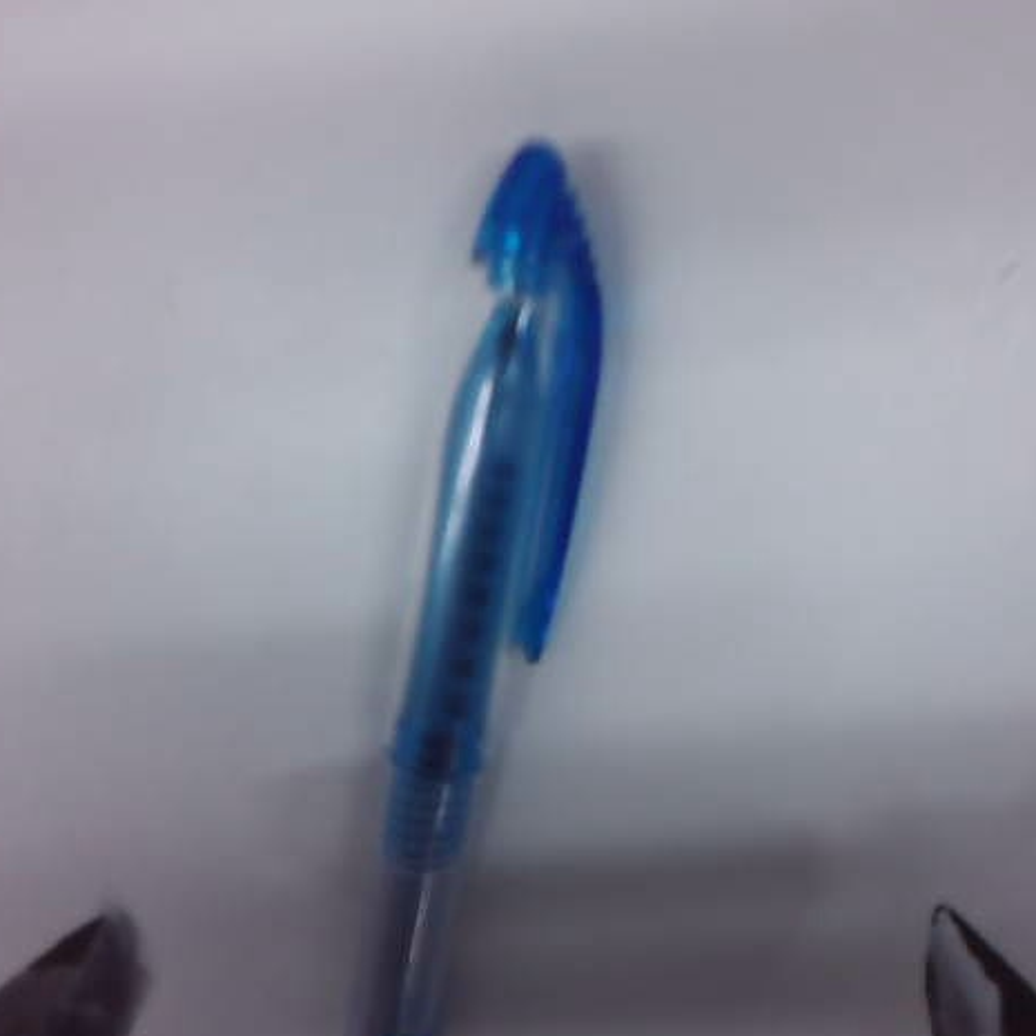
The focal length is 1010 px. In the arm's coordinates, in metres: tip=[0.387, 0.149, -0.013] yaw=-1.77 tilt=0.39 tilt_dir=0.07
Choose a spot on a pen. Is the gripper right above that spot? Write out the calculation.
Pen: at (455, 736)
Spot straight below the gripper: (587, 773)
Error right in the picture ≈ -0.015 m
Error up in the picture ≈ 0.007 m
Picture right, in the arm's axes = (cos(yaw), sin(yaw)) = (cos(-1.77), sin(-1.77)) = (-0.198, -0.980)
Picture up, in the arm's axes = (-sin(yaw), cos(yaw)) = (0.980, -0.198)
Move = error right × picture right + error up × picture up = -0.015 × (-0.198, -0.980) + 0.007 × (0.980, -0.198) = (0.010, 0.013) m
New position = tip + move = (0.387, 0.149) + (0.010, 0.013) = (0.397, 0.162) m
Length of the move = √(0.010² + 0.013²) = 0.016 m
Lined up (within 0.02 m)? 0.016 < 0.02, so yes
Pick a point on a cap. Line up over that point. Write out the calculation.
Cap: at (531, 379)
Spot straight below the gripper: (587, 773)
Error right in the picture ≈ -0.005 m
Error up in the picture ≈ 0.050 m
Picture right, in the arm's axes = (cos(yaw), sin(yaw)) = (cos(-1.77), sin(-1.77)) = (-0.198, -0.980)
Picture up, in the arm's axes = (-sin(yaw), cos(yaw)) = (0.980, -0.198)
Move = error right × picture right + error up × picture up = -0.005 × (-0.198, -0.980) + 0.050 × (0.980, -0.198) = (0.050, -0.005) m
New position = tip + move = (0.387, 0.149) + (0.050, -0.005) = (0.437, 0.144) m
Length of the move = √(0.050² + (-0.005)²) = 0.050 m
Already lined up (within 0.02 m)? 0.050 ≥ 0.02, so no
